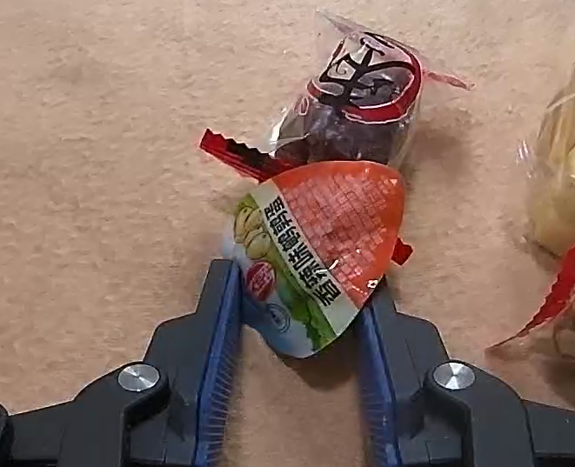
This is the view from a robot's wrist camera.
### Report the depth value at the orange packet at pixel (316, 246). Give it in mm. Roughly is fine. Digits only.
111

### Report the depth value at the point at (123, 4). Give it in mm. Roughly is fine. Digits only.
177

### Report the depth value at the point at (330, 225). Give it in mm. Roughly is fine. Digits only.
112

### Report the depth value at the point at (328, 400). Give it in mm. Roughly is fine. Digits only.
116

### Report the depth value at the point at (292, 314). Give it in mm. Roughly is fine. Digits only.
114

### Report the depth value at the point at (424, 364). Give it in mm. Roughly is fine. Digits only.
91

